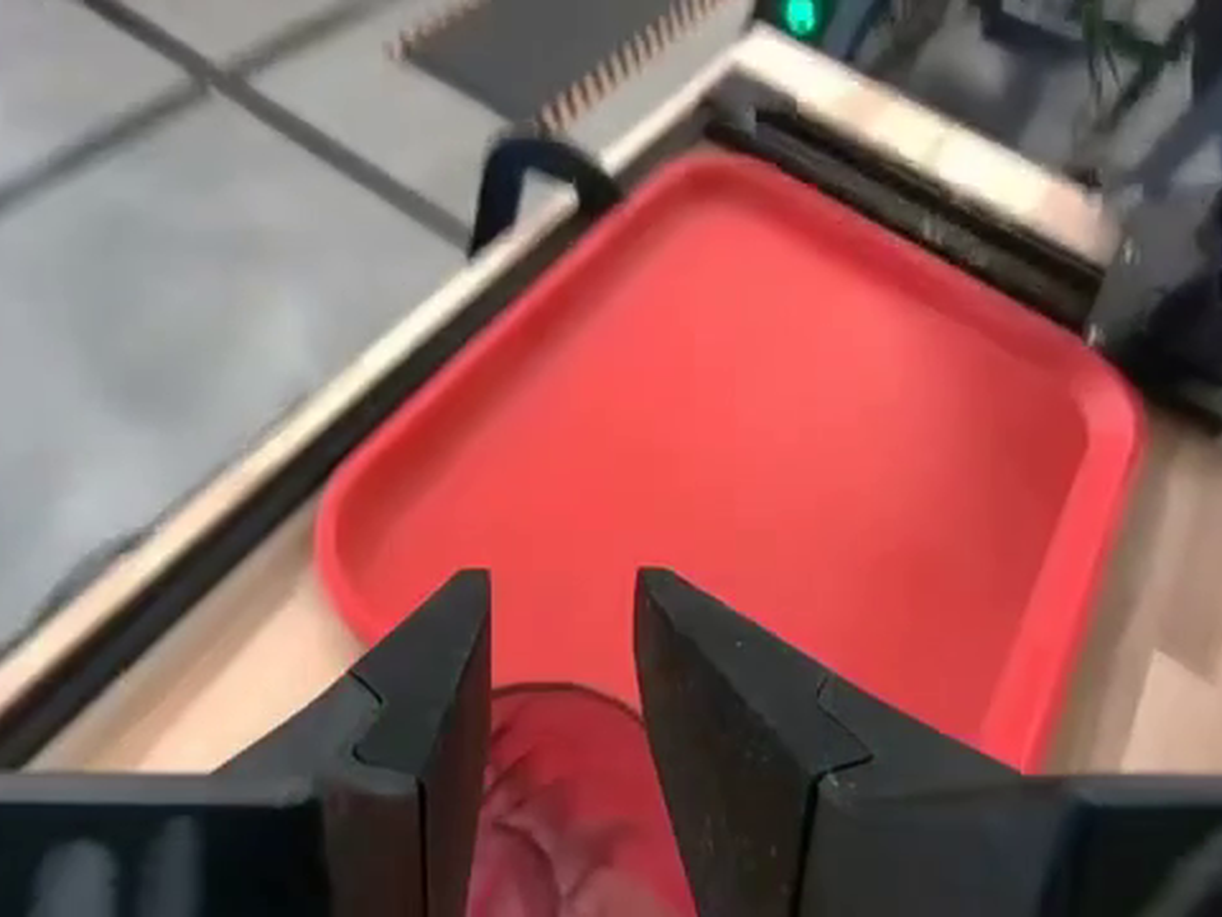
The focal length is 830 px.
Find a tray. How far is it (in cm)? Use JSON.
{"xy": [759, 408], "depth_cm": 50.9}
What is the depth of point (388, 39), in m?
2.14
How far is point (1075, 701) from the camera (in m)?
0.43
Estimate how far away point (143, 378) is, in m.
1.46
